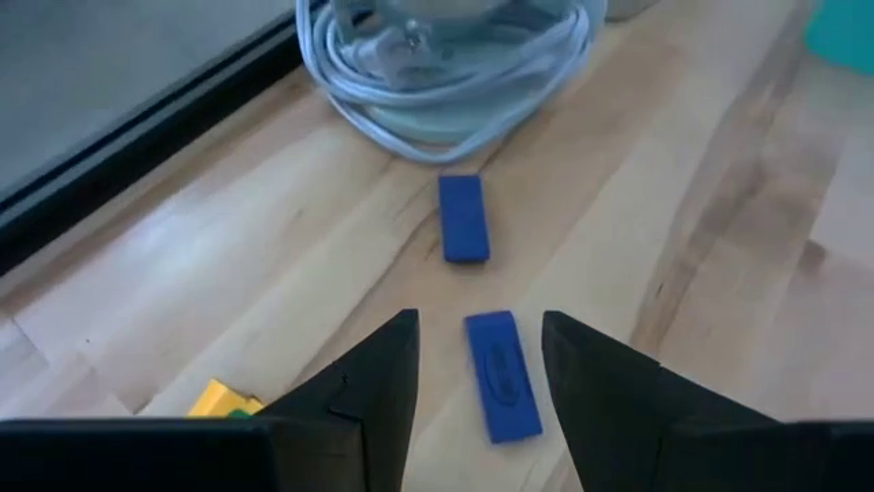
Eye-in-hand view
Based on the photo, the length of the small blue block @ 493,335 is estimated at 5 cm.
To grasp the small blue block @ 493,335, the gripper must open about 2 cm.
